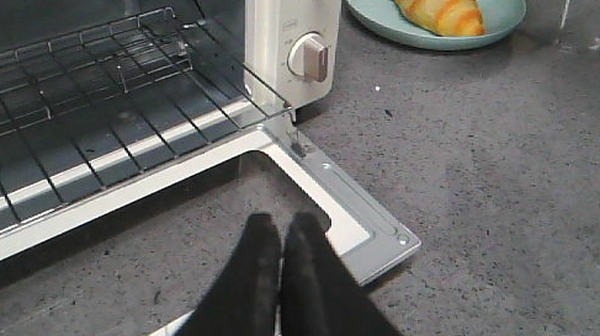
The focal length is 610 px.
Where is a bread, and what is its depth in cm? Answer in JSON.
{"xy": [439, 1], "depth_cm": 62.8}
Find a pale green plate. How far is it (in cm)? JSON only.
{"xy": [502, 5], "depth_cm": 67.8}
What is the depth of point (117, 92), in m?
0.482
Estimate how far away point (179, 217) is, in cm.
42.2
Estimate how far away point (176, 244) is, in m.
0.403
